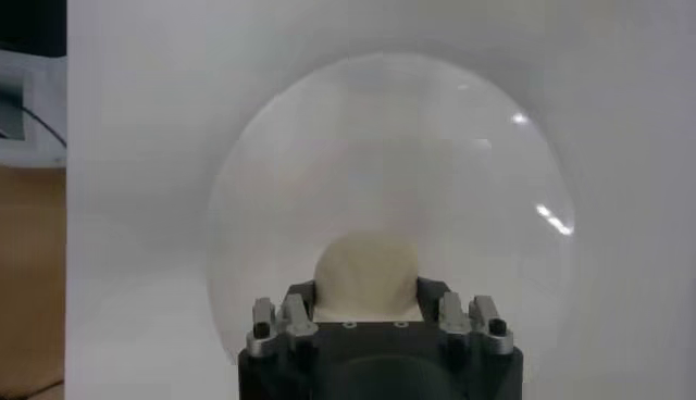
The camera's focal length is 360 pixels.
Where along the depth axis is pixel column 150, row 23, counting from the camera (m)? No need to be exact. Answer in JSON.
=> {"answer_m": 0.27}
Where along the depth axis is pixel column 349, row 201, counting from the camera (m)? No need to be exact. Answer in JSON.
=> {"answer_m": 0.31}
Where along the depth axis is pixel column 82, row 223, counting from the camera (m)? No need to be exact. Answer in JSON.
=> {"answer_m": 0.27}
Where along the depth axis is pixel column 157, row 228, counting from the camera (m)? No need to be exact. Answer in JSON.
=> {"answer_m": 0.28}
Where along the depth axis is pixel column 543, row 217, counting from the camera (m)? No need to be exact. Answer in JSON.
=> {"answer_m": 0.33}
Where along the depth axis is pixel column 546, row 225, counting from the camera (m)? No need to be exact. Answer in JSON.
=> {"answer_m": 0.33}
